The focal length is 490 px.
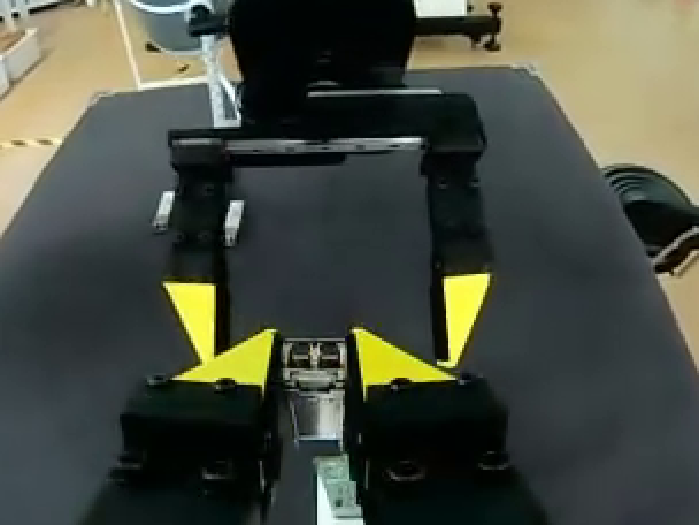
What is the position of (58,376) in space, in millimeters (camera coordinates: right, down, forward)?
(-240, 109, 352)

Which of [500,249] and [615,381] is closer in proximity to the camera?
[615,381]

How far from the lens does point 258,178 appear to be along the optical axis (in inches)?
20.02

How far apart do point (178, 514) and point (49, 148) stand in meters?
2.390

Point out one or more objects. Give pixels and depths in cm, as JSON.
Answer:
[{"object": "module", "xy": [311, 381], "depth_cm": 11.6}]

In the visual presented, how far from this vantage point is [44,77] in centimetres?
248.2

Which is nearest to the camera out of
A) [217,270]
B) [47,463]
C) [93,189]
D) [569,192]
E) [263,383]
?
[263,383]

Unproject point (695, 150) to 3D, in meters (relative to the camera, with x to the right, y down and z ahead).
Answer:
(1.407, -0.367, 1.567)

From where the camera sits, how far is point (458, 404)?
84 millimetres

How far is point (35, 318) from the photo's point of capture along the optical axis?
0.390m

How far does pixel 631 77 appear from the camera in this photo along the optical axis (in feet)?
6.355

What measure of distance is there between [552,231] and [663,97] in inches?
78.51

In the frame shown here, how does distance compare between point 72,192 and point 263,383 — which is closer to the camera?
point 263,383

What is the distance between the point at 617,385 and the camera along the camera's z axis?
1.064 feet

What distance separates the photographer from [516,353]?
0.357 m

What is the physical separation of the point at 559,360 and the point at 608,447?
0.270ft

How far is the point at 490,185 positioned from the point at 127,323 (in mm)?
373

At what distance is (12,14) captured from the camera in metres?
3.224
